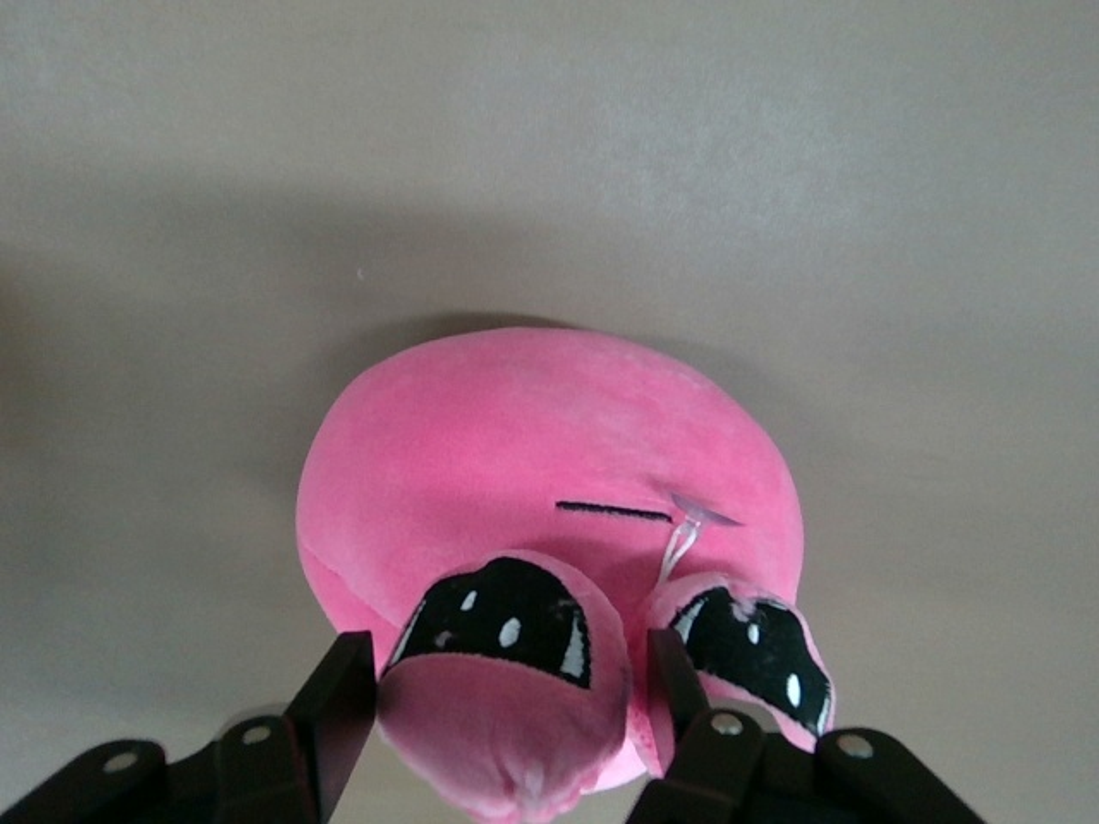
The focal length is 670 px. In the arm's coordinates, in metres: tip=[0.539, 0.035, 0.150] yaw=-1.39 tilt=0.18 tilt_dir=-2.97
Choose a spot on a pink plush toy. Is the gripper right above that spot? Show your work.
Pink plush toy: at (524, 498)
Going straight down, the gripper lands at: (509, 656)
Gap right in the image ≈ 0.002 m
Gap up in the image ≈ 0.019 m
Image right, in the arm's axes = (cos(yaw), sin(yaw)) = (cos(-1.39), sin(-1.39)) = (0.180, -0.984)
Image up, in the arm's axes = (-sin(yaw), cos(yaw)) = (0.984, 0.180)
Move = gap right × image right + gap up × image up = 0.002 × (0.180, -0.984) + 0.019 × (0.984, 0.180) = (0.019, 0.001) m
Target = tip + move = (0.539, 0.035) + (0.019, 0.001) = (0.558, 0.036) m
Length of the move = √(0.019² + 0.001²) = 0.019 m
Lined up (within 0.02 m)? 0.019 < 0.02, so yes
